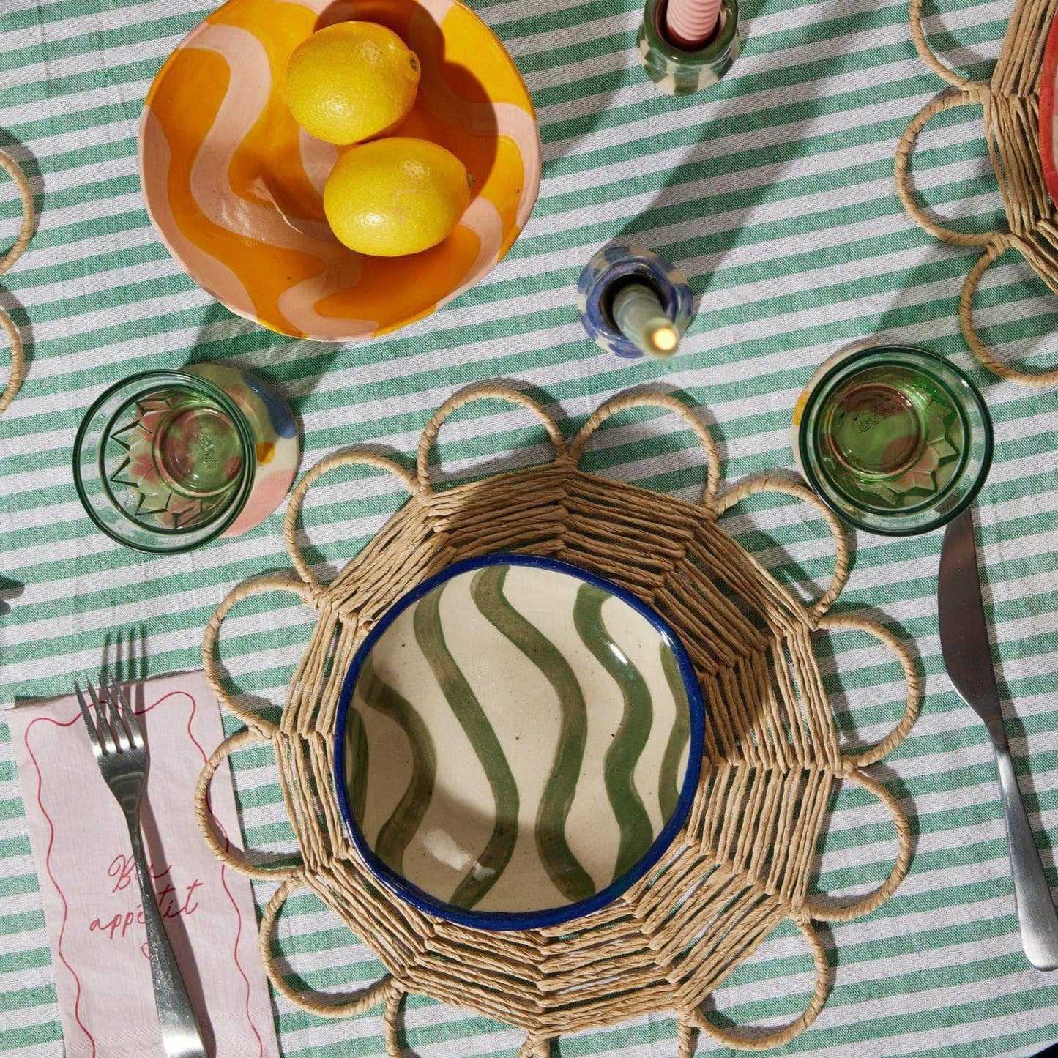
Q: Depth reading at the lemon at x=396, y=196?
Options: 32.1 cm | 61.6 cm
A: 61.6 cm
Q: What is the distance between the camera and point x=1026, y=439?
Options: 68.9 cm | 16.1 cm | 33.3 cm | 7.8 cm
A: 68.9 cm
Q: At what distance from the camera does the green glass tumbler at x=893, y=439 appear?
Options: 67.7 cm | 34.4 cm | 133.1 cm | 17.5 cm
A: 67.7 cm
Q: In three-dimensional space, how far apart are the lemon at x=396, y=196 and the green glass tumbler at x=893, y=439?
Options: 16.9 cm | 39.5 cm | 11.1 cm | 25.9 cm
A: 25.9 cm
